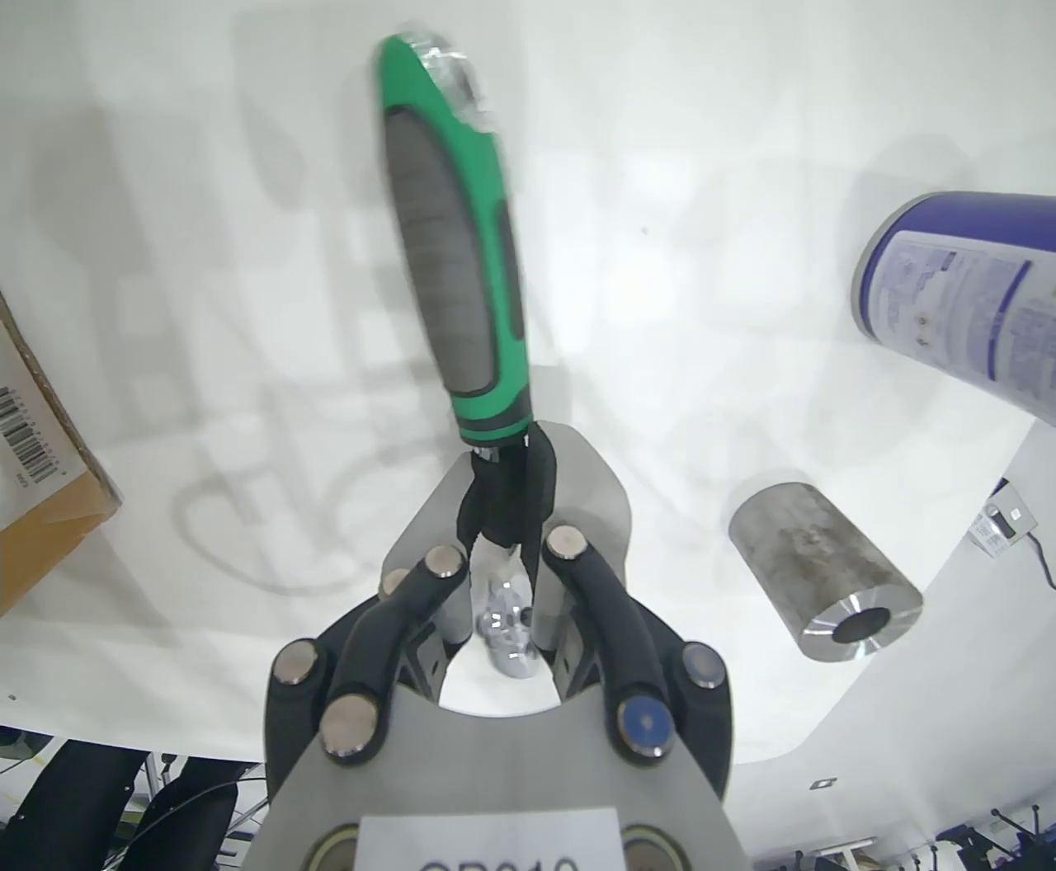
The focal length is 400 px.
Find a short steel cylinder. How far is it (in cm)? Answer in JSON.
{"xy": [817, 562], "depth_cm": 11.9}
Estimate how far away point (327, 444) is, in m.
0.151
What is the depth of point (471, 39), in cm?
9.0
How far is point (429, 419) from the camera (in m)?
0.144
